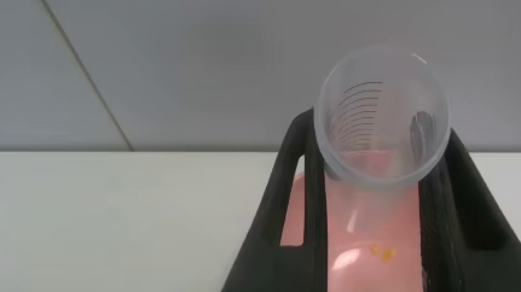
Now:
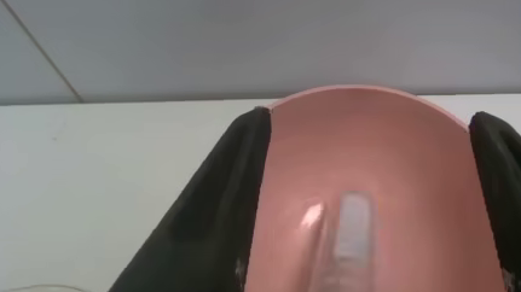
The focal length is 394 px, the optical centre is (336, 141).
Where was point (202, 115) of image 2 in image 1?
[237, 164]
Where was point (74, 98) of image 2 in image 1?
[125, 146]
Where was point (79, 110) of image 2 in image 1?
[129, 156]
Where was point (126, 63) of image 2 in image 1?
[176, 118]
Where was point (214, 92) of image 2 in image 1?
[248, 144]
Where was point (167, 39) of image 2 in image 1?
[214, 101]
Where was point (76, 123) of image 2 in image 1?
[127, 168]
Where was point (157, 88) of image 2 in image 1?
[199, 139]
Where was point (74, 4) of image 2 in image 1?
[141, 72]
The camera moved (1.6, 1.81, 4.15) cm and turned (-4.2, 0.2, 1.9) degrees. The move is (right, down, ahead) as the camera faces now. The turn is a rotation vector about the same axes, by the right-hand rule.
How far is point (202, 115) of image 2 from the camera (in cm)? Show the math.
In image 1: (237, 164)
Lens distortion: small
With the camera's turn undone = (237, 164) rotated by (4.2, -0.2, -1.9) degrees = (236, 138)
Parallax in x = 236 - 202 = 34 px
Pixels from centre = 236 - 336 = -100 px
Depth = (focal length * move right - pixels from centre * move ahead) / parallax = (394 * 1.6 - (-100) * 4.15) / 34 = (630.4 - (-415)) / 34 = 1045.4 / 34 = 30.7 cm
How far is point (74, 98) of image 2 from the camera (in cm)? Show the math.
In image 1: (125, 146)
Lens distortion: small
With the camera's turn undone = (125, 146) rotated by (4.2, -0.2, -1.9) degrees = (123, 124)
Parallax in x = 123 - 74 = 49 px
Pixels from centre = 123 - 336 = -213 px
Depth = (focal length * move right - pixels from centre * move ahead) / parallax = (394 * 1.6 - (-213) * 4.15) / 49 = (630.4 - (-883.95)) / 49 = 1514.35 / 49 = 30.9 cm
